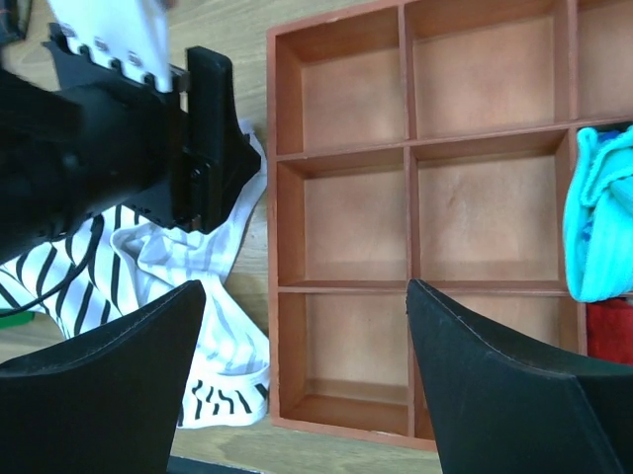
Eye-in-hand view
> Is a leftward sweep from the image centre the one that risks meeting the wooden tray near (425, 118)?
no
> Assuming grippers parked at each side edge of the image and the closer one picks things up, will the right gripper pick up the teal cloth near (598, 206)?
yes
